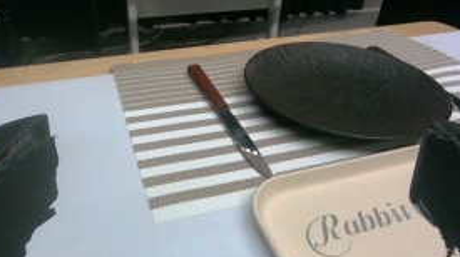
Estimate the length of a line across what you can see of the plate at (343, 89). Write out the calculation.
Real size ≈ 20.4 cm
Opposite edges: (244, 70), (451, 111)
Size in pixels = √((451 - 244)² + (111 - 70)²) = 211 px
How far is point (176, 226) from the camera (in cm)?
25.1
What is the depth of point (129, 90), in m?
0.41
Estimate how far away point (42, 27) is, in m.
1.83
